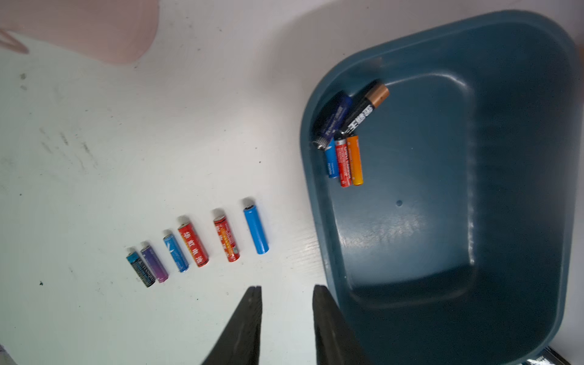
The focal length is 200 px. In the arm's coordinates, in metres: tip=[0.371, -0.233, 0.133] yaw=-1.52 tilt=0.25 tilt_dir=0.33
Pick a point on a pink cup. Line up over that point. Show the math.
Pink cup: at (95, 28)
Going straight down, the gripper lands at: (298, 204)
Error right in the picture: about -0.143 m
Error up in the picture: about 0.137 m
Picture right, in the arm's axes = (cos(yaw), sin(yaw)) = (cos(-1.52), sin(-1.52)) = (0.051, -0.999)
Picture up, in the arm's axes = (-sin(yaw), cos(yaw)) = (0.999, 0.051)
Move = error right * picture right + error up * picture up = -0.143 * (0.051, -0.999) + 0.137 * (0.999, 0.051) = (0.130, 0.150) m
New position = tip + move = (0.371, -0.233) + (0.130, 0.150) = (0.501, -0.083) m
Distance to move = sqrt(0.130^2 + 0.150^2) = 0.198 m
Lined up to begin with (within 0.02 m)? 0.198 >= 0.02, so no
